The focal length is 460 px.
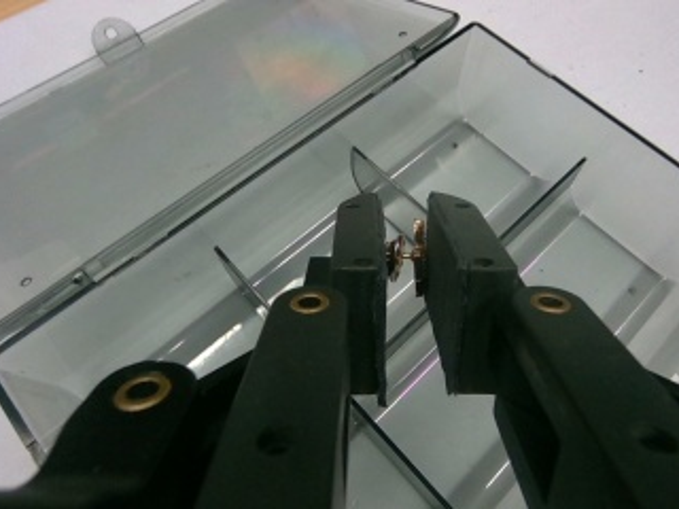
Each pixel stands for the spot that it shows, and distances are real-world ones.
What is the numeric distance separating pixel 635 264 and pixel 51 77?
263mm

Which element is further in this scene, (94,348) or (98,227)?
(98,227)

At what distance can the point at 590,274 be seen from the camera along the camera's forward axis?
0.551ft

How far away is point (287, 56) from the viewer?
0.22 metres

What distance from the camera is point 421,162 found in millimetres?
192

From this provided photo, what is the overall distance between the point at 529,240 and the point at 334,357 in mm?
135

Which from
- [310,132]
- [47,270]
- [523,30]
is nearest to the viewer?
[310,132]

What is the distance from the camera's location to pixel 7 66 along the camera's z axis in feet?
0.73

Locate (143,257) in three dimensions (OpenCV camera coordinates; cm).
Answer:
(-5.4, 0.1, 13.1)

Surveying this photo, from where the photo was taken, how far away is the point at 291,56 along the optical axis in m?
0.22

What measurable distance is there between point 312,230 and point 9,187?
0.406 ft

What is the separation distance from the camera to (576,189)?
174 mm

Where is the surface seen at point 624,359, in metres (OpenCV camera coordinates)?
(0.038, 0.014, 0.059)

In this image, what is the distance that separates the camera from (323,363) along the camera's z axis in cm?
6.2

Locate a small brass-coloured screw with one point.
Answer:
(399, 255)

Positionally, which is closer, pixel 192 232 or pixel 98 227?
pixel 192 232

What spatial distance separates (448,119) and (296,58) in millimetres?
80

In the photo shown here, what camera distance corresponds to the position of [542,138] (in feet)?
0.56
